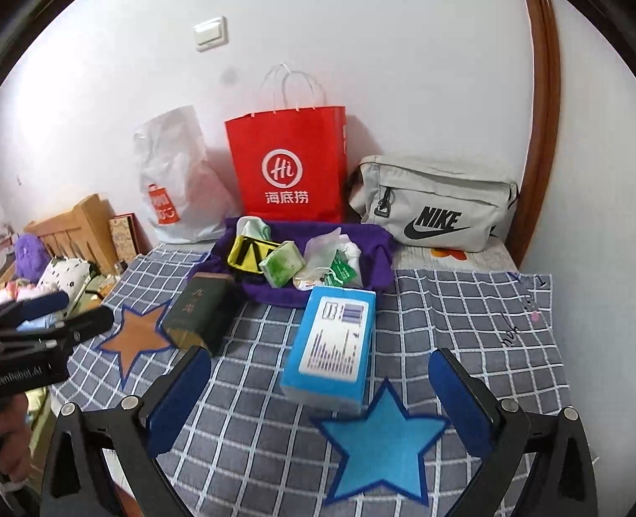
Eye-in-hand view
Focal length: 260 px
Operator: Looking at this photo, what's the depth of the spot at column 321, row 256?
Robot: about 0.458 metres
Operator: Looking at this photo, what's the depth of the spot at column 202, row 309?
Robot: about 0.331 metres
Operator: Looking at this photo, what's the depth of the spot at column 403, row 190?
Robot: about 0.470 metres
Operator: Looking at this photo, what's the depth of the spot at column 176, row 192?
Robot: about 0.470 metres
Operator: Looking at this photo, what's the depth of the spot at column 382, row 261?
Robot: about 0.436 metres
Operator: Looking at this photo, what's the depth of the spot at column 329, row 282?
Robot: about 0.404 metres
